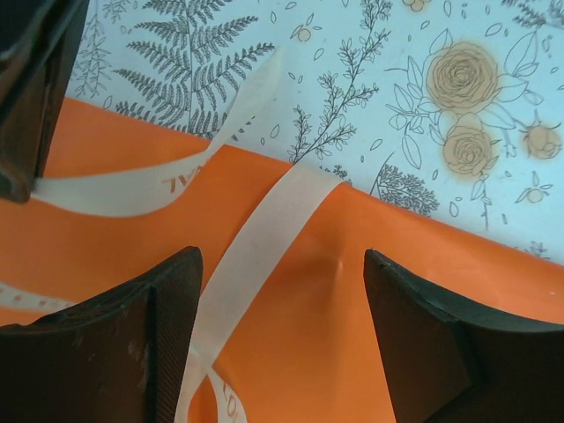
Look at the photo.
Question: So how far away from us is the point at x=109, y=310 in this picture (inches)? Number only.
Answer: 3.2

Question: Estimate the distance between the camera and the point at x=206, y=411. Use inches. Number only.
Answer: 6.8

Question: distance camera the point at x=479, y=296
Use inches. Number only.
Answer: 6.4

Question: Depth of the point at x=223, y=110 from the viewer (inches)? Number only.
Answer: 8.2

Question: Of the point at x=356, y=202 and the point at x=390, y=149, which is a longer way from the camera?
Answer: point at x=390, y=149

